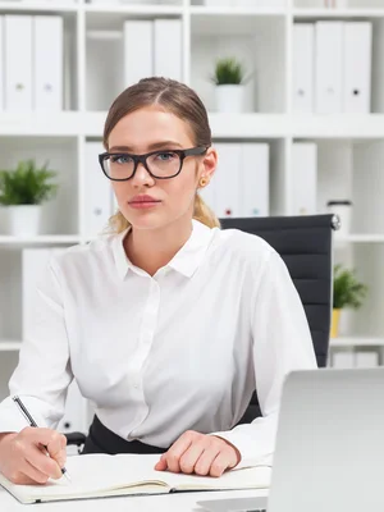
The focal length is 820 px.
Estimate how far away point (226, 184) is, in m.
2.86
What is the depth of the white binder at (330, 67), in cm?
289.8
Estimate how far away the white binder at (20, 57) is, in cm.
277.3
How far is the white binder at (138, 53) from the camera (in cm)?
281.6
